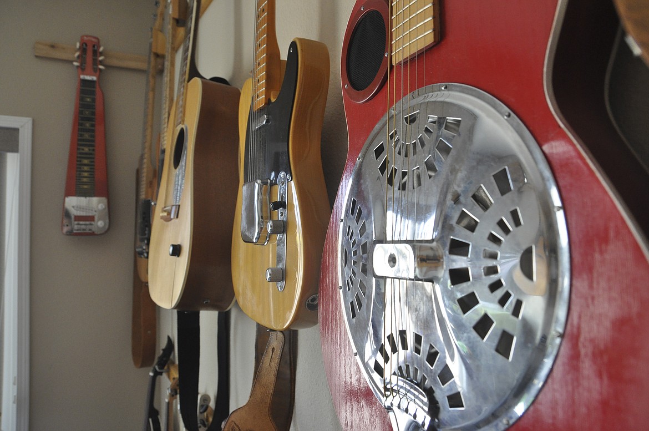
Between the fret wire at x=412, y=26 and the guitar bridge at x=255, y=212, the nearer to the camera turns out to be the fret wire.
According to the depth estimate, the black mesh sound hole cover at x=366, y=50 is 22.5 inches from the camera.
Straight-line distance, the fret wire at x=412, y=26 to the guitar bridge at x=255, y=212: 12.0 inches.
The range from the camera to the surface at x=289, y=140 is 26.3 inches.
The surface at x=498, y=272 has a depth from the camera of 16.0 inches.
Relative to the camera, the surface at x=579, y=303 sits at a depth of 14.5 inches.
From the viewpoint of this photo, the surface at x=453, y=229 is 17.2 inches away.
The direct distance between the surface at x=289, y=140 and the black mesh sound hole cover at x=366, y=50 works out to 5.9 inches.
